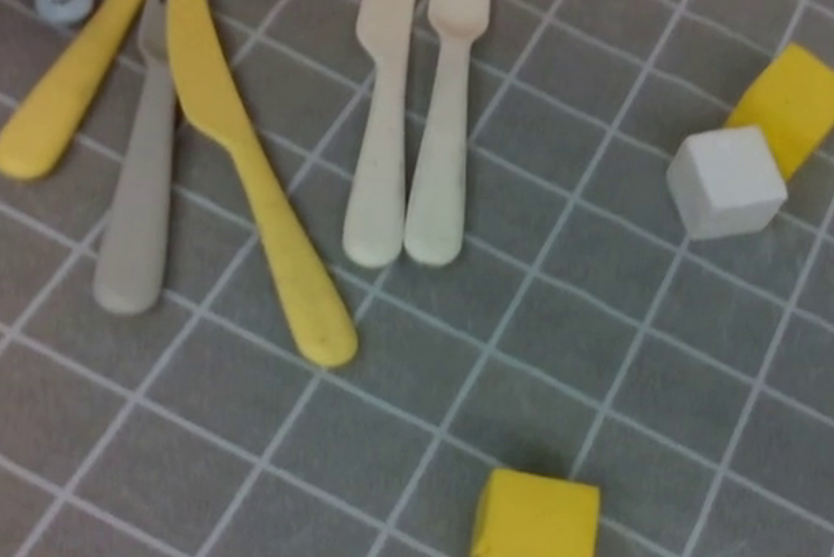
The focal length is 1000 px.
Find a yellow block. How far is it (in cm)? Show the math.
Position in the image: (534, 539)
Endpoints: (474, 530), (596, 553)
Apparent size = √((596 − 474)² + (553 − 530)²) = 124 px
Physical size ≈ 3.9 cm
Distance = focal length × physical size ÷ apparent size = 1000 × 3.9 ÷ 124 = 31.5 cm
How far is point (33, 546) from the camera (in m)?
0.324
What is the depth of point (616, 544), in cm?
35.7
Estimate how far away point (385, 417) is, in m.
0.361
